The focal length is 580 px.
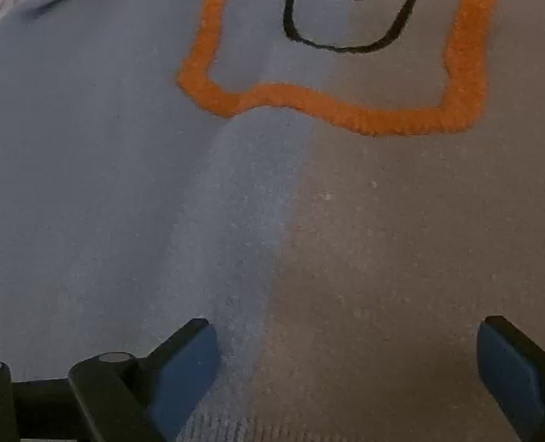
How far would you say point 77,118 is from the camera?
0.24 metres

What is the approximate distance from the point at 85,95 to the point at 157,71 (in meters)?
0.04

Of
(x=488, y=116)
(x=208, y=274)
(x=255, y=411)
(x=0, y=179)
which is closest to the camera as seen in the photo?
(x=255, y=411)

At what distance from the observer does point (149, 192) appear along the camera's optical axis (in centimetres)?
21.2

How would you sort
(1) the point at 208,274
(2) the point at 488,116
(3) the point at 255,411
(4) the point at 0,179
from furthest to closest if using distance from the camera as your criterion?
(4) the point at 0,179 → (2) the point at 488,116 → (1) the point at 208,274 → (3) the point at 255,411

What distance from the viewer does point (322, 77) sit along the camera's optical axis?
0.23m

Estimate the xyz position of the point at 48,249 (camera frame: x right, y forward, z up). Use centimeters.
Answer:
(-8.4, 20.7, -1.1)

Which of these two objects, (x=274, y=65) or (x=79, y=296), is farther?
(x=274, y=65)

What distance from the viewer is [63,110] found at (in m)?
0.25

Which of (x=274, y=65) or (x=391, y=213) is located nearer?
(x=391, y=213)

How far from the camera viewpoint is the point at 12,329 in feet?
0.62

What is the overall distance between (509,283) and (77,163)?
16.9 cm

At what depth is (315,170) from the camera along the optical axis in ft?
0.67

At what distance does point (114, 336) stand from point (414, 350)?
0.09 m

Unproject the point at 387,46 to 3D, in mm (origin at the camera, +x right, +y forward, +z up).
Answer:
(48, 238, 74)

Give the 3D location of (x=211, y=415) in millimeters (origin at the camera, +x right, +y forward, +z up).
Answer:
(-18, 161, -55)

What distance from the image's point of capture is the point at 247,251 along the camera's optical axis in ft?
0.62

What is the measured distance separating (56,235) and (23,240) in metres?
0.01

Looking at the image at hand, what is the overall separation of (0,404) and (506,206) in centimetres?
16.4

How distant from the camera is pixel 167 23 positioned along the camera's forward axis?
270mm

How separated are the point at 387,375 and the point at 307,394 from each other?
2.4 centimetres

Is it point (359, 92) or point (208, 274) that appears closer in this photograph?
point (208, 274)

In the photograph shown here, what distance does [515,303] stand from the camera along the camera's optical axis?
0.17 m
